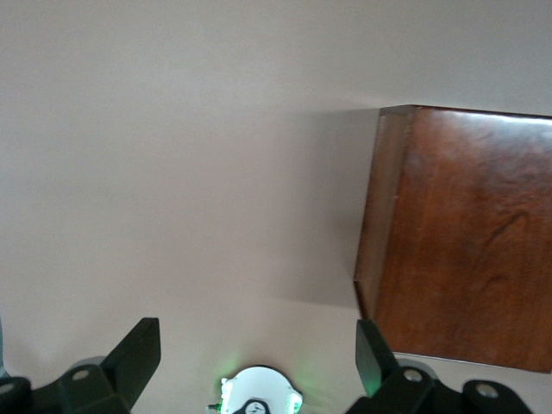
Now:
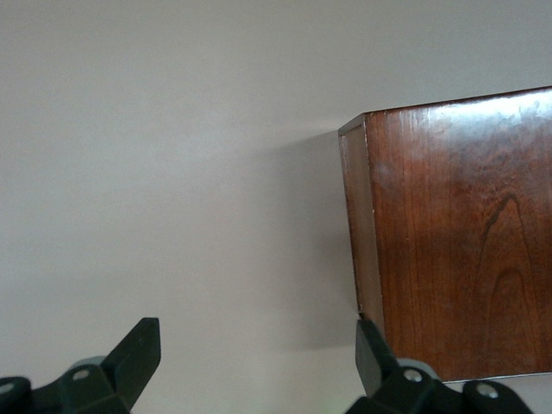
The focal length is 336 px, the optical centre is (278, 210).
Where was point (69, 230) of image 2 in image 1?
[106, 145]
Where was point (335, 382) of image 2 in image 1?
[316, 334]
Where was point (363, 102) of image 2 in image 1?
[412, 86]
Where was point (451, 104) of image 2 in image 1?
[497, 116]
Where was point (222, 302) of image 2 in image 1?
[232, 242]
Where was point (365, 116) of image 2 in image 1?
[413, 108]
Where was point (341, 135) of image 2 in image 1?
[381, 115]
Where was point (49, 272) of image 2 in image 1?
[82, 180]
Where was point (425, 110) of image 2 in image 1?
[471, 116]
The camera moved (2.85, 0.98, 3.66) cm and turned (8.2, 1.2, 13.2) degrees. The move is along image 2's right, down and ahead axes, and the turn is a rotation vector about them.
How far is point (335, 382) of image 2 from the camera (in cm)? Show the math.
Match in image 1: (316, 334)
Lens distortion: small
Without the rotation = (316, 334) rotated by (-8.2, -1.2, -13.2) degrees = (346, 379)
Shift in x = 346 - 335 = 11 px
Pixels from centre = 346 - 278 = 68 px
Depth = (focal length · move right - pixels from centre · move ahead) / shift = (336 · 2.85 - 68 · 3.66) / 11 = (957.6 - 248.88) / 11 = 708.72 / 11 = 64.4 cm
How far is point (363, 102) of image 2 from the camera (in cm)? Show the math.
Match in image 1: (412, 86)
Lens distortion: small
Without the rotation = (412, 86) rotated by (-8.2, -1.2, -13.2) degrees = (373, 114)
Shift in y = 114 - 102 = 12 px
Pixels from centre = 114 - 210 = -96 px
Depth = (focal length · move down - pixels from centre · move ahead) / shift = (336 · 0.98 - (-96) · 3.66) / 12 = (329.28 - (-351.36)) / 12 = 680.64 / 12 = 56.7 cm
